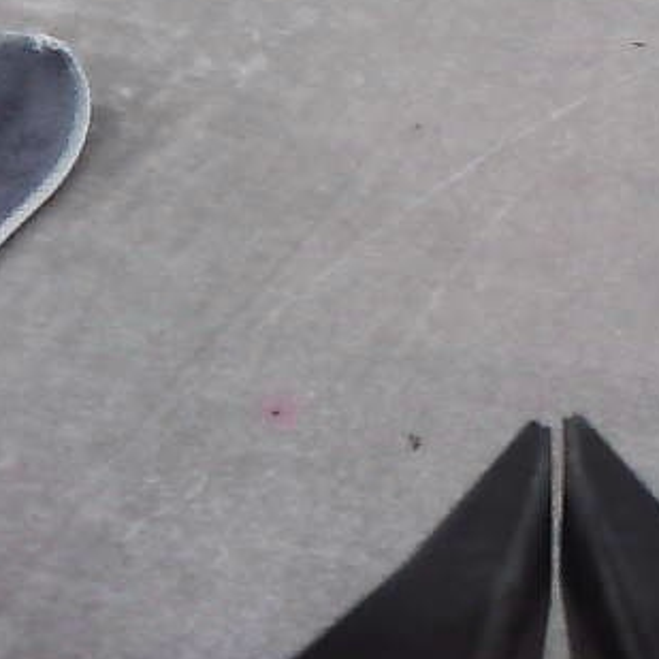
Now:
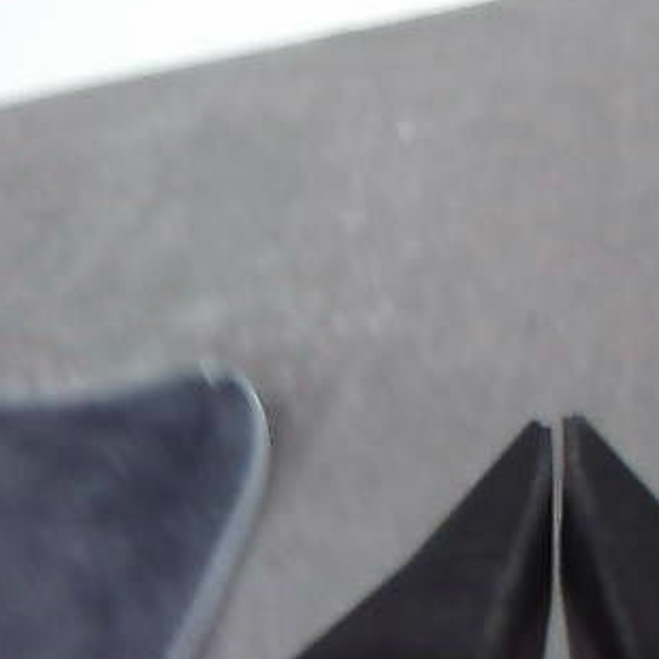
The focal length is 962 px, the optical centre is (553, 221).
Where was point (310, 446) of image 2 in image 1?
[132, 164]
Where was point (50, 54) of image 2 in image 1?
out of view
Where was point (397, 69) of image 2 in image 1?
out of view
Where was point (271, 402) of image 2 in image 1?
[100, 108]
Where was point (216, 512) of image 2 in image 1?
[0, 195]
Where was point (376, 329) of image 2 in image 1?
[242, 78]
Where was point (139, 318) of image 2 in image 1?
out of view
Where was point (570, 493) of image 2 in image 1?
on the gripper
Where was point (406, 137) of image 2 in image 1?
out of view
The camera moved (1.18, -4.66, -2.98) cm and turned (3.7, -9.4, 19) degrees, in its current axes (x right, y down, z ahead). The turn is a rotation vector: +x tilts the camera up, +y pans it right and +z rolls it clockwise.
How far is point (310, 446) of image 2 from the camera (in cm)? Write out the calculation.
Same point in image 1: (132, 164)
Lens distortion: small
With the camera's turn undone = (132, 164) rotated by (-3.7, 9.4, -19) degrees = (320, 334)
Parallax in y = 334 - 446 = -112 px
Pixels from centre = 334 - 221 = 113 px
Depth = (focal length × move down - pixels from centre × move ahead) / parallax = (962 × (-4.66) - 113 × (-2.98)) / (-112) = (-4482.92 - (-336.74)) / (-112) = -4146.18 / (-112) = 37.0 cm
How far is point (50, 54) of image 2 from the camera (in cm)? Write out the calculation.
Same point in image 1: out of view, so can't triangulate
Depth ≈ 74.5 cm
